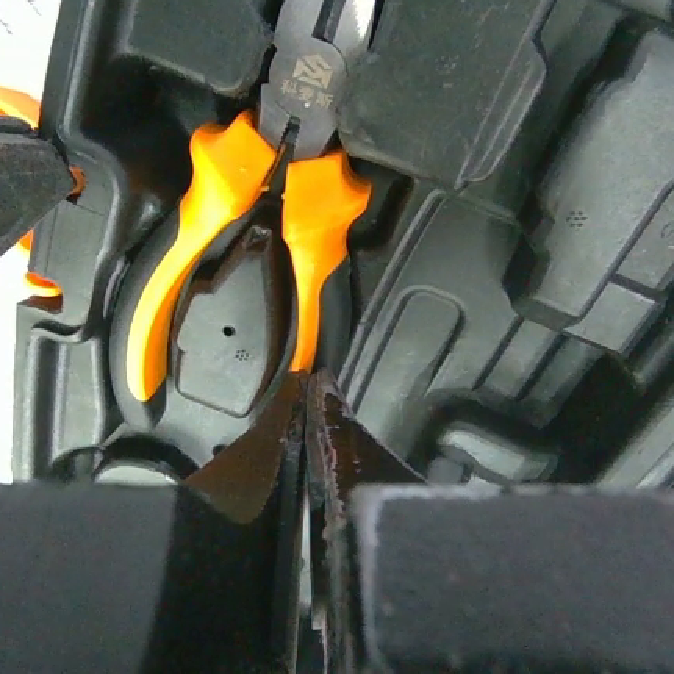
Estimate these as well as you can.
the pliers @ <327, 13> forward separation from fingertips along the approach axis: 2.5 cm
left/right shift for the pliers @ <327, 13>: right 0.4 cm
